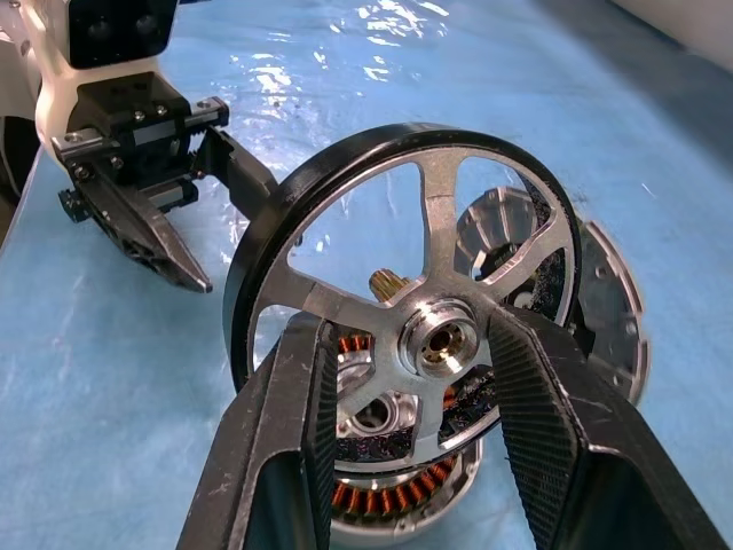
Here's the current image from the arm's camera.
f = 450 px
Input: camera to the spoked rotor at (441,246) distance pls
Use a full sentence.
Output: Measured from the camera, the spoked rotor at (441,246) is 3.8 in away.
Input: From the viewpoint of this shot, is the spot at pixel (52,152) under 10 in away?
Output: Yep.
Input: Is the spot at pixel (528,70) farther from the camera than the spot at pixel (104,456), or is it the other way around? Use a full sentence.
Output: For the spot at pixel (528,70) versus the spot at pixel (104,456), the deeper object is the spot at pixel (528,70).
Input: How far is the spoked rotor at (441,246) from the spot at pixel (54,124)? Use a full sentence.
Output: The segment joining the spoked rotor at (441,246) and the spot at pixel (54,124) has a length of 7.4 in.
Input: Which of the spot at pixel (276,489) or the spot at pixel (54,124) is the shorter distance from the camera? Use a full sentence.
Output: Of the two, the spot at pixel (276,489) and the spot at pixel (54,124), the one nearest the camera is the spot at pixel (276,489).
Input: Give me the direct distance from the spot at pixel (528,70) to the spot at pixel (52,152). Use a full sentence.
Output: The distance from the spot at pixel (528,70) to the spot at pixel (52,152) is 18.9 in.
